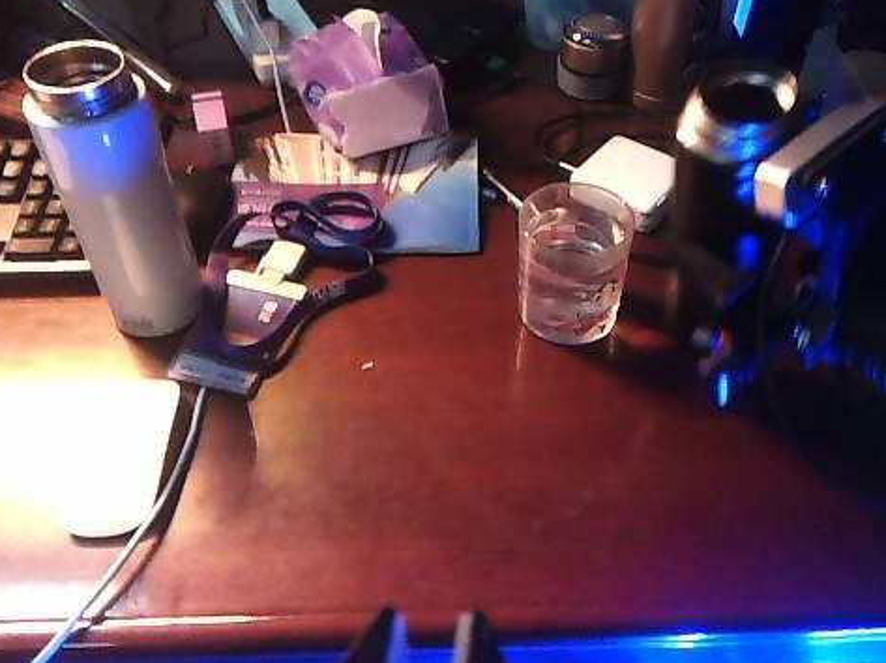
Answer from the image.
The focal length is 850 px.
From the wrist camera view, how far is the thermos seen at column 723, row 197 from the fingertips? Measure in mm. About 357 mm
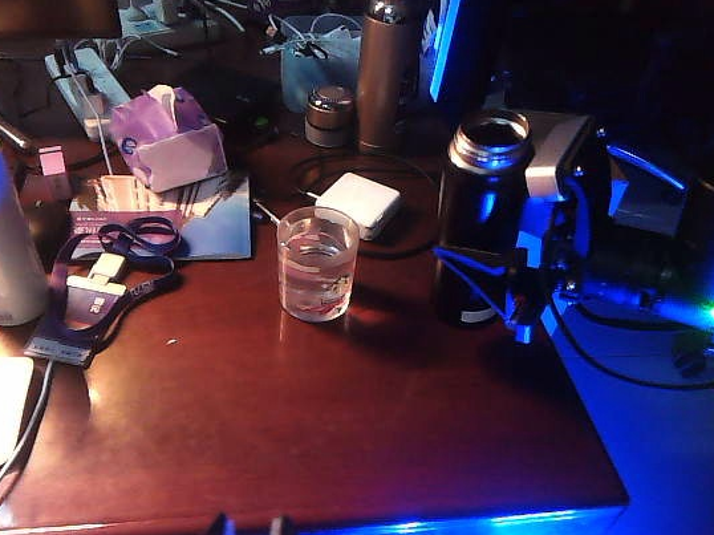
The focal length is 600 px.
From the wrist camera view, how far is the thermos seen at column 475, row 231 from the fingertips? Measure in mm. About 402 mm
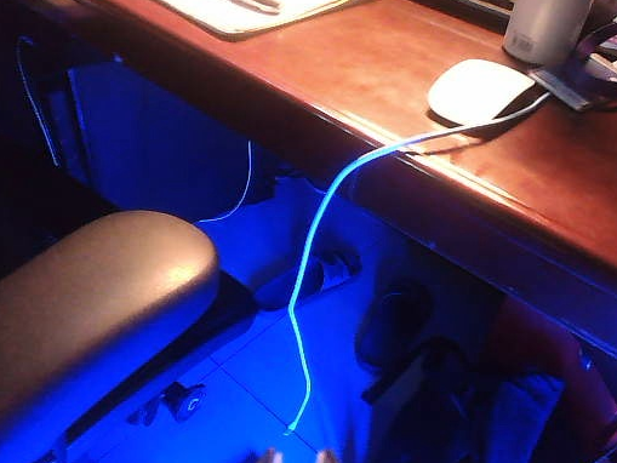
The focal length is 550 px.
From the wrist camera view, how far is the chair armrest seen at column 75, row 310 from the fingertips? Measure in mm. About 254 mm
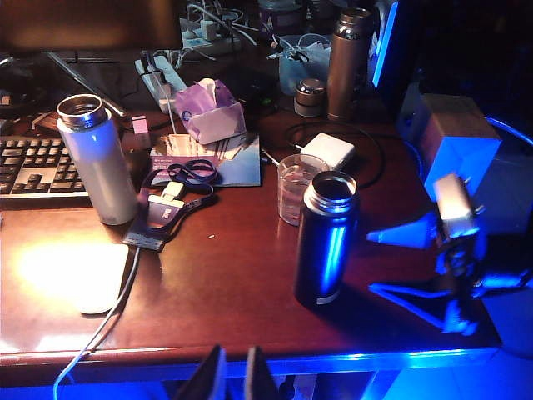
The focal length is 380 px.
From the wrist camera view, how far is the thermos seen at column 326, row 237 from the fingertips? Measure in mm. About 321 mm
